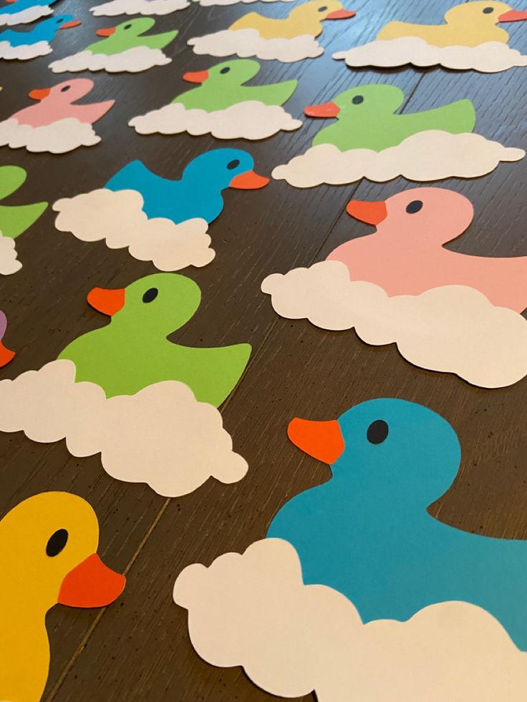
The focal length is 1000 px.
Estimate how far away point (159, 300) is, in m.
0.55
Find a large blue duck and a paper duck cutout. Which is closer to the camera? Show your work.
Large blue duck: at (191, 184), depth ~ 61.1 cm
Paper duck cutout: at (149, 343), depth ~ 52.5 cm
Depths: 52.5 < 61.1
Closer: paper duck cutout
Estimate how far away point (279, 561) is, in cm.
44.2
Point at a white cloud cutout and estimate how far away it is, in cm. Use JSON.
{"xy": [218, 122], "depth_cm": 65.5}
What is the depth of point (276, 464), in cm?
46.9
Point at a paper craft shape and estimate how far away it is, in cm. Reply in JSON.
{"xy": [160, 209], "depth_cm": 59.9}
